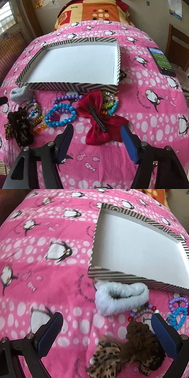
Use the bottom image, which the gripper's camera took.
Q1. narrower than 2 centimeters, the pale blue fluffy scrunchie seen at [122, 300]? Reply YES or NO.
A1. NO

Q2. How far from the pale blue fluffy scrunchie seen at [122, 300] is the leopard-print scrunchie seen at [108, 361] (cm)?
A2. As the crow flies, the leopard-print scrunchie seen at [108, 361] to the pale blue fluffy scrunchie seen at [122, 300] is 9.3 centimeters.

